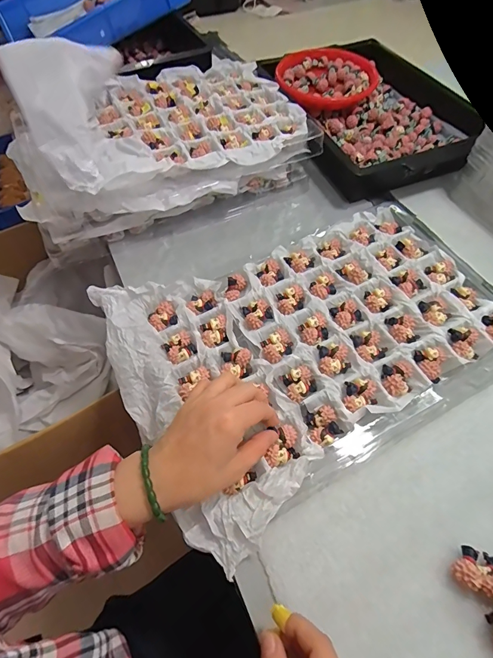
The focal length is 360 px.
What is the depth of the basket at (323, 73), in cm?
67.6
